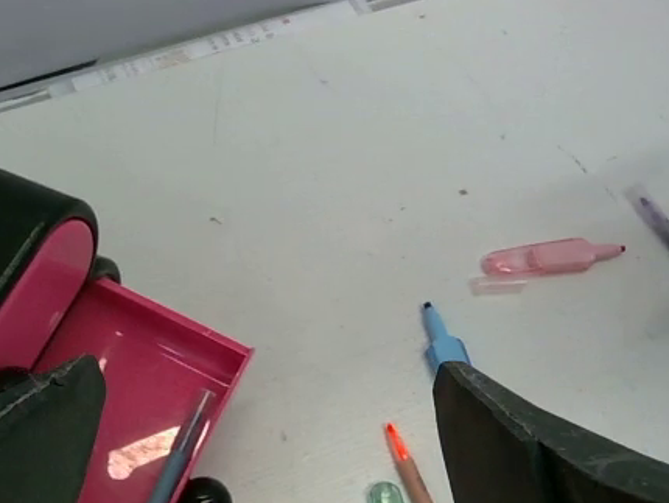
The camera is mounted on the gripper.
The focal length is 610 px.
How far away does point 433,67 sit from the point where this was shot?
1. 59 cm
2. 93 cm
1. 59 cm
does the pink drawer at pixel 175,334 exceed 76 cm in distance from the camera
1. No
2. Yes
1. No
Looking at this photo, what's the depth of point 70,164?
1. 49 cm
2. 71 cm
1. 49 cm
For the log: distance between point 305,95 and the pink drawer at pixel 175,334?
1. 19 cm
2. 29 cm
2. 29 cm
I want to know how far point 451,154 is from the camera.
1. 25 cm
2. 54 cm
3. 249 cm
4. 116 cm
2. 54 cm
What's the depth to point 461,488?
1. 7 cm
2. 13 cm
2. 13 cm
